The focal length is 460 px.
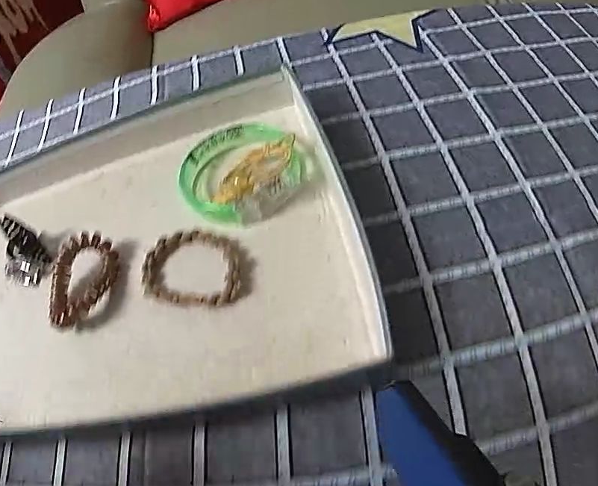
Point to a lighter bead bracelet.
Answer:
(198, 269)

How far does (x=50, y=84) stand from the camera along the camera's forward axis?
21.23 inches

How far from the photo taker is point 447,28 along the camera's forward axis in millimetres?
346

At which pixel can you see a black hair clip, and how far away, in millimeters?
(23, 248), 260 millimeters

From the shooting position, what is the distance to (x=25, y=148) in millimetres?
374

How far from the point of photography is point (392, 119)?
29.4 centimetres

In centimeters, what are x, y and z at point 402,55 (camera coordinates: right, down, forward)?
(8.7, -14.4, 33.5)

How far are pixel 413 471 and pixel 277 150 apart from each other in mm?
211

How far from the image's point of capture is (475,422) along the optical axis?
18.1 centimetres

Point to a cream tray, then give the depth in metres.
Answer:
[163, 381], 0.212 metres

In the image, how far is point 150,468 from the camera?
0.621 feet

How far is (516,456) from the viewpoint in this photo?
168mm

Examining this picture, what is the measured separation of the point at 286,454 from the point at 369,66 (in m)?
0.276

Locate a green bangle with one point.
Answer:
(243, 172)

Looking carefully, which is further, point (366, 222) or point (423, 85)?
point (423, 85)

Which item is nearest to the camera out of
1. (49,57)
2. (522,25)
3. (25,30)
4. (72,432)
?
(72,432)

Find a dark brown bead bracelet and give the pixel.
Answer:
[83, 286]

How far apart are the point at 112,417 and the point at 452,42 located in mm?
354

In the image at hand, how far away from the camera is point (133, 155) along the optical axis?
1.039 feet

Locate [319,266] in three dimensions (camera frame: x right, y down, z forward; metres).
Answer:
(0.011, 0.012, 0.238)

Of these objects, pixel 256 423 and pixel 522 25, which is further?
pixel 522 25

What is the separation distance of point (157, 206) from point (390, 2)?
45.1 centimetres
